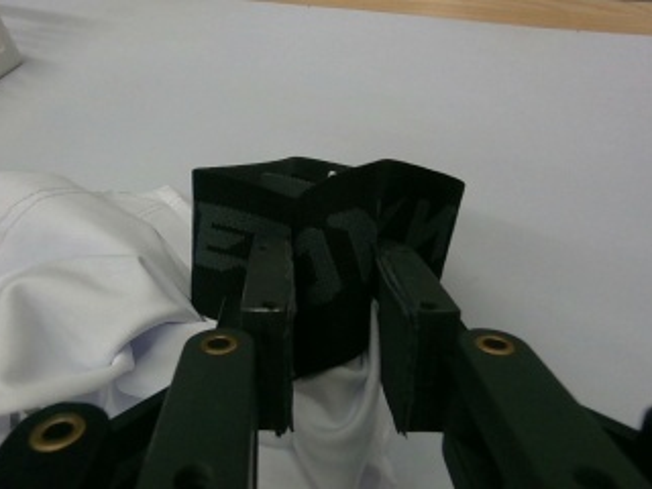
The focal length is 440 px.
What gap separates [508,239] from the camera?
20.5 cm

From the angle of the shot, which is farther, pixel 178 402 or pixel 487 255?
pixel 487 255

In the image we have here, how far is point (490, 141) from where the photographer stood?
24.7 centimetres

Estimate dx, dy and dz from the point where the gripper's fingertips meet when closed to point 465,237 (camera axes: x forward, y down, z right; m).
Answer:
(0.095, -0.010, 0.063)

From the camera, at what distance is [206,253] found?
0.386ft

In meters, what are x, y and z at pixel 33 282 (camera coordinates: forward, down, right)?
(0.112, 0.010, -0.078)

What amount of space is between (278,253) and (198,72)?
0.279 meters

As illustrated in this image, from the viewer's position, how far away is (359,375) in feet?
0.329

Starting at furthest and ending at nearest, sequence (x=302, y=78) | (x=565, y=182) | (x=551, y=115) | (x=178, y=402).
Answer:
(x=302, y=78), (x=551, y=115), (x=565, y=182), (x=178, y=402)

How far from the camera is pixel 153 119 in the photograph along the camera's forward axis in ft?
0.948

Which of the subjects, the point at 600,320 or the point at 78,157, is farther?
the point at 78,157

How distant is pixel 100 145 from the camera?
0.276 meters

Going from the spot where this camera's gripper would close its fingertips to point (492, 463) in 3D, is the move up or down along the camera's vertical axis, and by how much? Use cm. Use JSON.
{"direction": "down", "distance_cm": 2.4}

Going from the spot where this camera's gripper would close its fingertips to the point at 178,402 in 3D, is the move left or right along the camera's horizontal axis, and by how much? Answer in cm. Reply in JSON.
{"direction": "left", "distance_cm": 1.9}

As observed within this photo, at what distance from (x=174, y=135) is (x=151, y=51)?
0.124 m

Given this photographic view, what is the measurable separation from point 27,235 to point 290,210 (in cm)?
10.5

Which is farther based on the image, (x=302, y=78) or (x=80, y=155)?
(x=302, y=78)

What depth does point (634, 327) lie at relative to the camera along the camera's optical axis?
0.573 ft

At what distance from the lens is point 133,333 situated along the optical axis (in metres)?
0.104

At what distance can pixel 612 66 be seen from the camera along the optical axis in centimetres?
28.1

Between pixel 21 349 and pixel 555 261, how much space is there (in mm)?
196

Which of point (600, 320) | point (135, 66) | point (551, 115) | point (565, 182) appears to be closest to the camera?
point (600, 320)

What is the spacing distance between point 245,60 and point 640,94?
0.251m

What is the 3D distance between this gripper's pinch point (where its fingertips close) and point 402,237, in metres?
0.023

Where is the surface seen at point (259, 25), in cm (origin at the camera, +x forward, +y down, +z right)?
(36.1, -18.1, -5.5)

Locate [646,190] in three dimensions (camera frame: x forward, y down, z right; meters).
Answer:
(0.217, -0.025, 0.148)

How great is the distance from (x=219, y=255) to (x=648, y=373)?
15.5 centimetres
